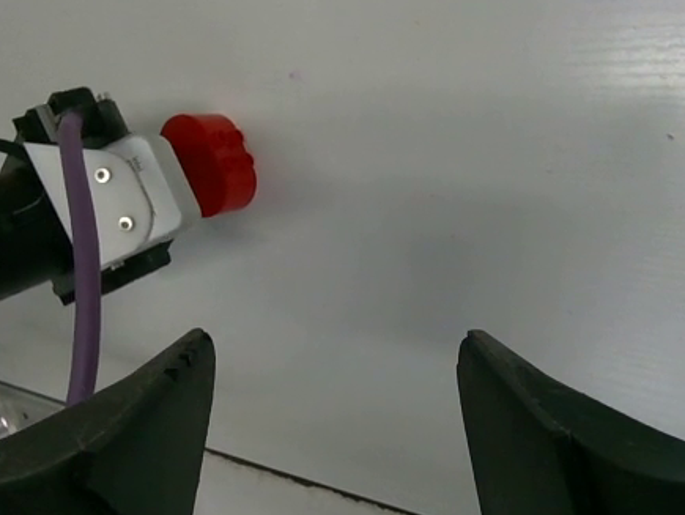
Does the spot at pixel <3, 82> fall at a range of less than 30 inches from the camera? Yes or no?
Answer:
Yes
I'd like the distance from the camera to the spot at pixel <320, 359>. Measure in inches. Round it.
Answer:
Approx. 15 inches
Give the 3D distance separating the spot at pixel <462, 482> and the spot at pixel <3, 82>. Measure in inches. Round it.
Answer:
Approx. 17 inches
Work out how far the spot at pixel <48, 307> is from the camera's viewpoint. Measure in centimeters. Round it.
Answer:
Approx. 49 centimeters
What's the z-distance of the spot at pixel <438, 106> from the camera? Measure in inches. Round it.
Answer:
Approx. 13 inches
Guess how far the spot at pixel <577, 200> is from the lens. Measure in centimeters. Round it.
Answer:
Approx. 30 centimeters
